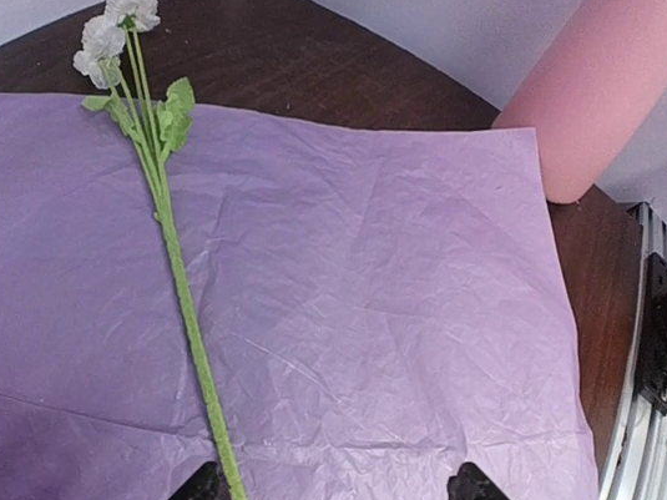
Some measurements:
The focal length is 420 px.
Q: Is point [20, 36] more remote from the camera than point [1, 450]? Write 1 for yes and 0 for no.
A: 1
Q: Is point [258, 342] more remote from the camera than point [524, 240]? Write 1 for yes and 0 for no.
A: 0
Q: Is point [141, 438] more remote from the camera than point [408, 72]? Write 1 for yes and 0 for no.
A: 0
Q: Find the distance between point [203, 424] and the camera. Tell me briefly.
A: Maybe 199 mm.
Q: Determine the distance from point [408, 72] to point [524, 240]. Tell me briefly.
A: My estimate is 254 mm.
